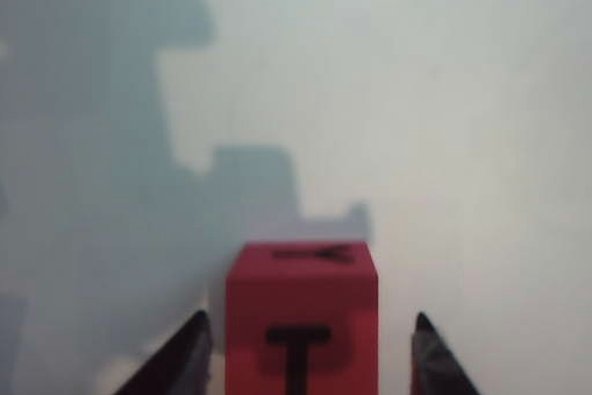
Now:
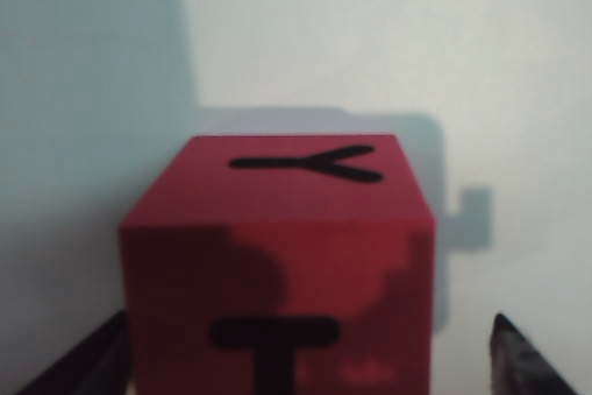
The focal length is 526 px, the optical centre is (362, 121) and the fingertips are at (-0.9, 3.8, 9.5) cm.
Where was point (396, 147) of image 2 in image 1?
[365, 247]
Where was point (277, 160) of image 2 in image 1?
[298, 253]
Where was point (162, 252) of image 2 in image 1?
[249, 293]
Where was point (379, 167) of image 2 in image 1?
[355, 256]
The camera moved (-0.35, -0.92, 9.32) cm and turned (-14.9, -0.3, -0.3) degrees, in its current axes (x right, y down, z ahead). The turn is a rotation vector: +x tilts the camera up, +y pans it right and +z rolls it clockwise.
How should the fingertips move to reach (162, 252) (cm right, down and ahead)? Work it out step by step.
Same point in image 1: (249, 293)
Lens distortion: small
Without the rotation = (249, 293) rotated by (14.9, 0.3, 0.3) degrees = (257, 150)
Shift in y = 150 - 252 = -102 px
Pixels from centre = 150 - 121 = 29 px
Depth = (focal length · move down - pixels from centre · move ahead) / shift = (526 · (-0.92) - 29 · 9.32) / (-102) = (-483.92 - 270.28) / (-102) = -754.2 / (-102) = 7.4 cm
Right of the camera = (x - centre x) · depth / focal length = (162 - 362) · 7.4 / 526 = -2.8 cm
Down from the camera = (y - centre y) · depth / focal length = (252 - 121) · 7.4 / 526 = 1.8 cm
From the fingertips = (right, down, depth) - fingertips = (-2.8, 1.8, 7.4) - (-0.9, 3.8, 9.5) = (-1.9, -2.0, -2.1) cm
Between the fingers? no
